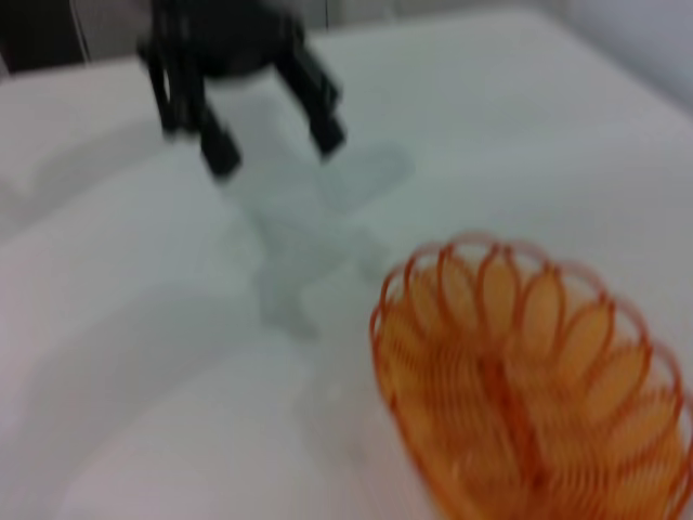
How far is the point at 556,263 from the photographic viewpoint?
1.520 ft

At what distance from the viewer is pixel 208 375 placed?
14.96 inches

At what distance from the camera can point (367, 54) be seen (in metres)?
0.714

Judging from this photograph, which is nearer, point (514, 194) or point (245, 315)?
point (245, 315)

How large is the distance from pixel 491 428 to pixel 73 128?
447 millimetres

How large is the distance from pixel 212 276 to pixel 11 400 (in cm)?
13.8

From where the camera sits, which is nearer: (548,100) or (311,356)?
(311,356)

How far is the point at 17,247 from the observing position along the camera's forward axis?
459mm

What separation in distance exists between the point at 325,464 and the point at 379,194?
9.51 inches

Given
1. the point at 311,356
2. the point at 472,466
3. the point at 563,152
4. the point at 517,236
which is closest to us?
the point at 472,466

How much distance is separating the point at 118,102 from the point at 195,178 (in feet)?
0.499

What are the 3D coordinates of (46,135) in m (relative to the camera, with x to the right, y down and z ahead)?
(-0.264, -0.108, 0.569)

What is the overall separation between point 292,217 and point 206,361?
14.7 cm

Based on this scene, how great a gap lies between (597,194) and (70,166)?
42.4cm

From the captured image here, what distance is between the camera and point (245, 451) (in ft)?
1.126

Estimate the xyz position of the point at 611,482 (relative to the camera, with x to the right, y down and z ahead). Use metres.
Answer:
(0.120, 0.103, 0.308)

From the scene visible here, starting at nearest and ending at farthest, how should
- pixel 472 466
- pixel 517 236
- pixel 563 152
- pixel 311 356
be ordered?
pixel 472 466
pixel 311 356
pixel 517 236
pixel 563 152

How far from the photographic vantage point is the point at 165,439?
347mm

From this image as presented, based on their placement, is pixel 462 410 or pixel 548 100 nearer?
pixel 462 410

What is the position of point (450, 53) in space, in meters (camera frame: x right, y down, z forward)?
(0.106, -0.227, 0.720)

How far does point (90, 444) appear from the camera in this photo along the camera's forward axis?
1.128 feet

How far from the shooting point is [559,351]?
1.180 feet

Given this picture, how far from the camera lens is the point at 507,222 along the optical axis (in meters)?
0.498
